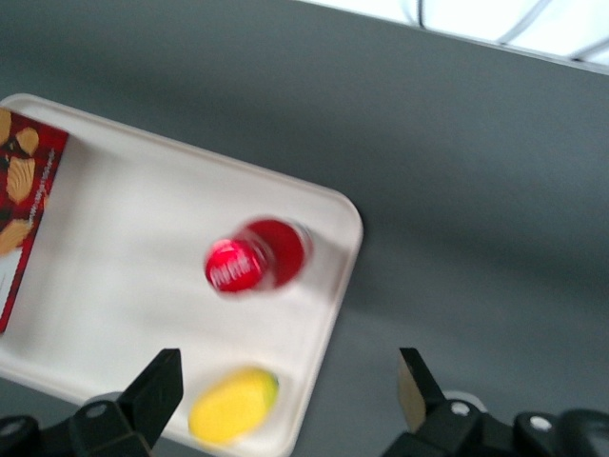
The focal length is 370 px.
**How far off is the spot at pixel x=284, y=70 from whoever took this picture?**
Approx. 35.6 centimetres

**What's the distance between the spot at pixel x=243, y=95 and the spot at pixel x=284, y=70?**
Approx. 4.7 centimetres

**What's the depth to the spot at pixel x=231, y=207?**
Approx. 35.5 centimetres

**Estimate depth: the spot at pixel x=555, y=285.**
Approx. 33.7 centimetres

**Tell me how far into the scene the spot at pixel x=139, y=162 sits, measured from the camera.**
Approx. 36.2 centimetres

